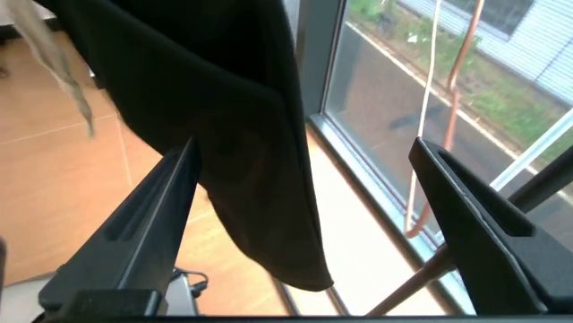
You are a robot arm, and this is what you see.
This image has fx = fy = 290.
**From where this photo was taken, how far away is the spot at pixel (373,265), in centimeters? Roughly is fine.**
108

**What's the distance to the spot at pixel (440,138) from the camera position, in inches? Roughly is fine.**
42

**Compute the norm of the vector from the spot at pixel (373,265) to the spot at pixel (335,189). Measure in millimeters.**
345

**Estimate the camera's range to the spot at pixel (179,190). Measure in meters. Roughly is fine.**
0.12

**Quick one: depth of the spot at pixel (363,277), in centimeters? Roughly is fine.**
106

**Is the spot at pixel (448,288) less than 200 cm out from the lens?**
Yes.

